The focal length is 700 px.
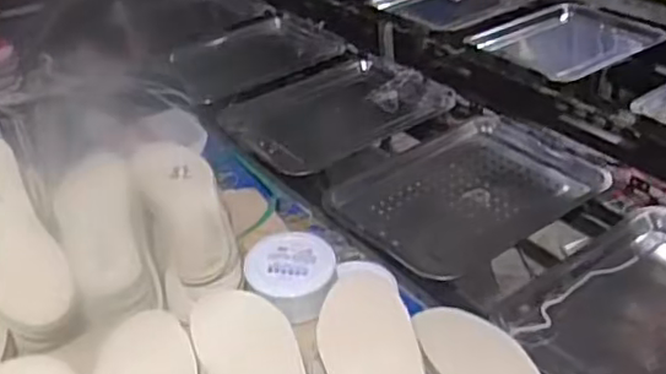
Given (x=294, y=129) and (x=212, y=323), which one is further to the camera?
(x=294, y=129)

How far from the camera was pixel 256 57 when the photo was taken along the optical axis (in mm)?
1475

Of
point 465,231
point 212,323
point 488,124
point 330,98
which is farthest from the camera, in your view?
point 330,98

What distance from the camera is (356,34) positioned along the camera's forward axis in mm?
1653

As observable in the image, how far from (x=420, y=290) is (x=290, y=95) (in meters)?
0.581

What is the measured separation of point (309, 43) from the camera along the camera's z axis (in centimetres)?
146.9

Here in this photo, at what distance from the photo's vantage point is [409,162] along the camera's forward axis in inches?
42.54

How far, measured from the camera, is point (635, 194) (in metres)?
0.997

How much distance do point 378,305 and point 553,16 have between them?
123.7cm

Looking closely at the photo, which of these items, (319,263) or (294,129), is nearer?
(319,263)

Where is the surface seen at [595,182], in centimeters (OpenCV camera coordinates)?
(38.0, -0.7, 101.0)

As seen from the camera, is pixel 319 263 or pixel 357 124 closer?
pixel 319 263

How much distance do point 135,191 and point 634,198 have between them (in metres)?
0.686

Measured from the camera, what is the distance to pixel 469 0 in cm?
217.5

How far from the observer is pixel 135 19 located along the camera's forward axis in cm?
202.3

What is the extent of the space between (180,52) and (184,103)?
54.3cm

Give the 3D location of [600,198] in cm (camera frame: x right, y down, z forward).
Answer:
(38.8, 1.6, 101.3)

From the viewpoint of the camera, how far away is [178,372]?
1.976 ft

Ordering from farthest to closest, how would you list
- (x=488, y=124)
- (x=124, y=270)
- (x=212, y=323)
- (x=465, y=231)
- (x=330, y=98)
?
(x=330, y=98), (x=488, y=124), (x=465, y=231), (x=124, y=270), (x=212, y=323)

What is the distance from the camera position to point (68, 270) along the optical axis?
750mm

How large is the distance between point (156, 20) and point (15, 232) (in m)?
1.386

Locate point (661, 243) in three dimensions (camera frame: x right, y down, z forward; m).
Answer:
(0.430, 0.074, 0.913)

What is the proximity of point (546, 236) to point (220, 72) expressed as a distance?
41.10 inches
